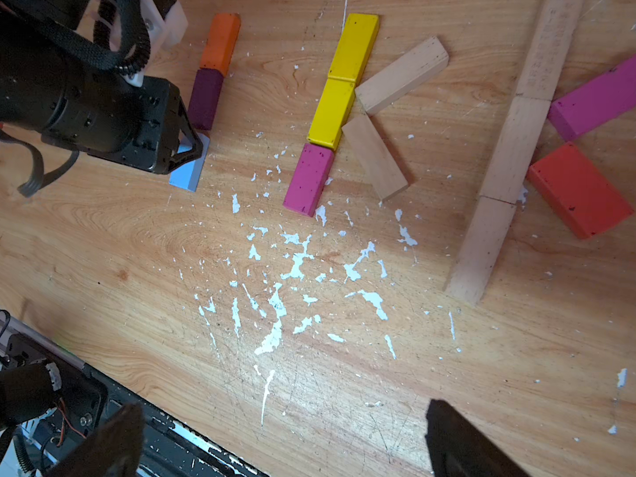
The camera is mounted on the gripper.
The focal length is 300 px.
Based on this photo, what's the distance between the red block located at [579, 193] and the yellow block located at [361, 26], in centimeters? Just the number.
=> 22.1
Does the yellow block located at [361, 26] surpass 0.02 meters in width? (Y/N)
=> Y
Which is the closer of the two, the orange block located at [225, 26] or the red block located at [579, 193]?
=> red block
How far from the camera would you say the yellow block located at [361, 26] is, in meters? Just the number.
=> 0.279
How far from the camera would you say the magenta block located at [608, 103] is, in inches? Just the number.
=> 8.2
